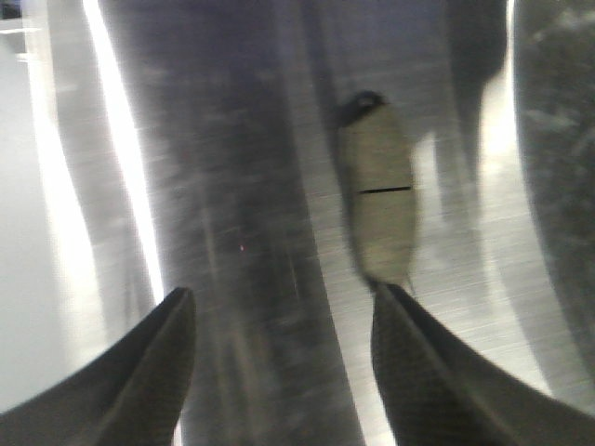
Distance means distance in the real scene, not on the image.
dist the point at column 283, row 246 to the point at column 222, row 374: 75 mm
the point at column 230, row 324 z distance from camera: 248 mm
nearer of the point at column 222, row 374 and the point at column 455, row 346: the point at column 455, row 346
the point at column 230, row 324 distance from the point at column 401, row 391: 166 mm
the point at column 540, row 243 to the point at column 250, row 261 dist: 169 mm
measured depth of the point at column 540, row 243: 268 mm
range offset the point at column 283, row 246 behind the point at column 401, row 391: 163 mm
